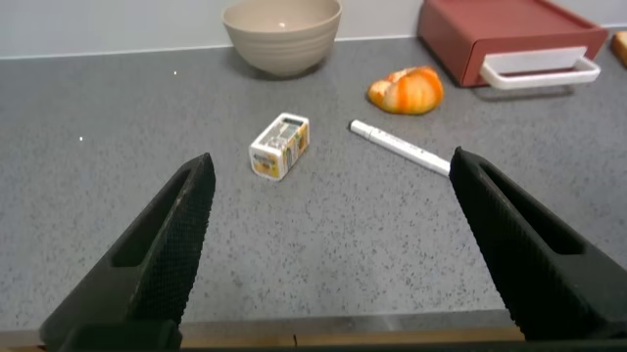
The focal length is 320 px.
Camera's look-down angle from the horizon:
45°
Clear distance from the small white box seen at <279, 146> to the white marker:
6.2 cm
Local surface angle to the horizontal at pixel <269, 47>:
76°
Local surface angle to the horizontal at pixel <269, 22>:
55°
